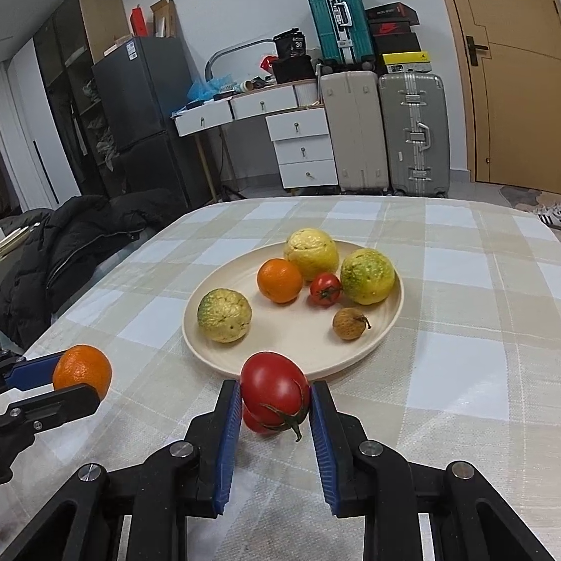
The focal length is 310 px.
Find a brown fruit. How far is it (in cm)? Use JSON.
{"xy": [349, 323], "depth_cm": 22.4}
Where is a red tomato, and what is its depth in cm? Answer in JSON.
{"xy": [324, 289], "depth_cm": 25.7}
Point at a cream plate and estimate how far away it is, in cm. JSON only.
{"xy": [297, 329], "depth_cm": 26.1}
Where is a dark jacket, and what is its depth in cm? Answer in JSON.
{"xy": [62, 253], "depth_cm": 63.8}
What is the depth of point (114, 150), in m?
2.03
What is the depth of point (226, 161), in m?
2.13
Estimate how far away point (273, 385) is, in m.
0.11
